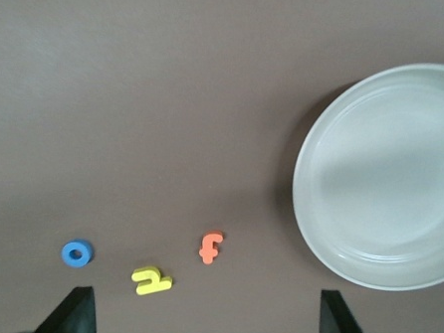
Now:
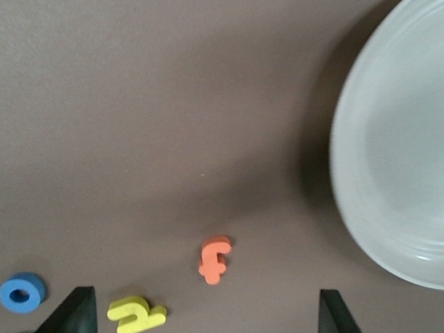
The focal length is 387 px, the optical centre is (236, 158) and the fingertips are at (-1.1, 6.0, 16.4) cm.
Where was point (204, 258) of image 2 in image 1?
[204, 243]
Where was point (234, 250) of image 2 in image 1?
[225, 242]
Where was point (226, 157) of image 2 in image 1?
[226, 178]
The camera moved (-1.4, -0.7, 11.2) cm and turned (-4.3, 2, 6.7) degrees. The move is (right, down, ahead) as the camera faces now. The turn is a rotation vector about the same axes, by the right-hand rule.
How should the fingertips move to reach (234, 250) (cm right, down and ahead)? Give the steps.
In image 1: (225, 242)
Lens distortion: small
Corrected for the turn = (225, 242) rotated by (4.3, -2, -6.7) degrees = (220, 214)
Parallax in y = 214 - 250 = -36 px
Pixels from centre = 214 - 158 = 56 px
Depth = (focal length * move down - pixels from centre * move ahead) / parallax = (387 * (-0.7) - 56 * 11.2) / (-36) = (-270.9 - 627.2) / (-36) = -898.1 / (-36) = 24.9 cm
Right of the camera = (x - centre x) * depth / focal length = (234 - 236) * 24.9 / 387 = -0.1 cm
Down from the camera = (y - centre y) * depth / focal length = (250 - 158) * 24.9 / 387 = 5.9 cm
Offset = (right, down, depth) - fingertips = (-0.1, 5.9, 24.9) - (-1.1, 6.0, 16.4) = (1.0, -0.1, 8.5) cm
Between the fingers? no
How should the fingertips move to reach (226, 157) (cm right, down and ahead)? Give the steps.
In image 1: (226, 178)
Lens distortion: small
Corrected for the turn = (226, 178) rotated by (4.3, -2, -6.7) degrees = (213, 151)
Parallax in x = 213 - 226 = -13 px
Pixels from centre = 213 - 236 = -23 px
Depth = (focal length * move right - pixels from centre * move ahead) / parallax = (387 * (-1.4) - (-23) * 11.2) / (-13) = (-541.8 - (-257.6)) / (-13) = -284.2 / (-13) = 21.9 cm
Right of the camera = (x - centre x) * depth / focal length = (226 - 236) * 21.9 / 387 = -0.6 cm
Down from the camera = (y - centre y) * depth / focal length = (157 - 158) * 21.9 / 387 = -0.1 cm
Offset = (right, down, depth) - fingertips = (-0.6, -0.1, 21.9) - (-1.1, 6.0, 16.4) = (0.5, -6.1, 5.5) cm
Between the fingers? no
